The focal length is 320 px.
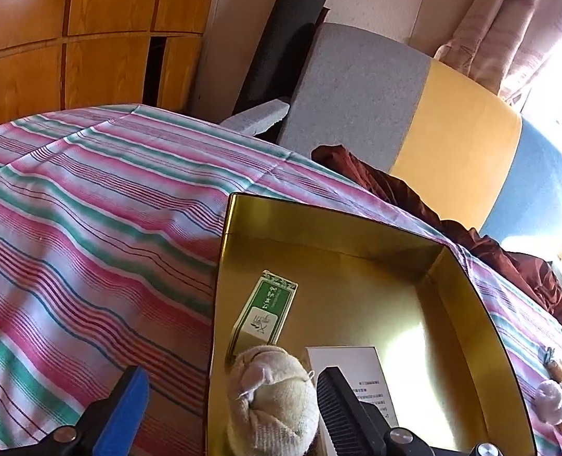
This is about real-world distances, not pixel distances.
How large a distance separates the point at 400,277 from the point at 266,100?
903 mm

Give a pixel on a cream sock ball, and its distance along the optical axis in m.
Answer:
(273,417), 0.121 m

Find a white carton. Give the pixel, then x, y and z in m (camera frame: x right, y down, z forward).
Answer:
(369, 391), at (0.054, 0.090, 0.161)

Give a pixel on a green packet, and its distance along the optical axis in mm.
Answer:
[265, 313], 220 mm

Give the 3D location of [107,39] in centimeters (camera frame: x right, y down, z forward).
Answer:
(-45.7, -57.5, 70.6)

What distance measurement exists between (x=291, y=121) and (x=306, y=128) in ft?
0.18

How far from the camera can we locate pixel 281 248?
0.34 metres

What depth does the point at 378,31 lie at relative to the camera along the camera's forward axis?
103.5cm

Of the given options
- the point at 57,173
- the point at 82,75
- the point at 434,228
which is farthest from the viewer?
the point at 82,75

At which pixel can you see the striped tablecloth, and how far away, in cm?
(78, 235), 26.7 cm

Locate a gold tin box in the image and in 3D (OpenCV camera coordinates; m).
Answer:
(483, 318), at (0.219, 0.082, 0.279)

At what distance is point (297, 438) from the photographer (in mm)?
116

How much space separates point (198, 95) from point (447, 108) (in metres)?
1.02

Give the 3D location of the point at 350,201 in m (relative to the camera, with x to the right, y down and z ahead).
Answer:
(0.107, -0.043, 0.489)

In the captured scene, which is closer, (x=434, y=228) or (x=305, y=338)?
(x=305, y=338)

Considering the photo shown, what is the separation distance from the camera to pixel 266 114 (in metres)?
0.84

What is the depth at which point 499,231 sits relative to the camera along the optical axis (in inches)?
37.13

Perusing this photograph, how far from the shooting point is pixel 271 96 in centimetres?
108.0

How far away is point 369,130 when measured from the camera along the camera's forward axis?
97.2 centimetres

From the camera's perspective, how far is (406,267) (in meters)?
0.38

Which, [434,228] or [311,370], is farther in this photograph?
[434,228]

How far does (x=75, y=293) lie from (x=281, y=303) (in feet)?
0.55
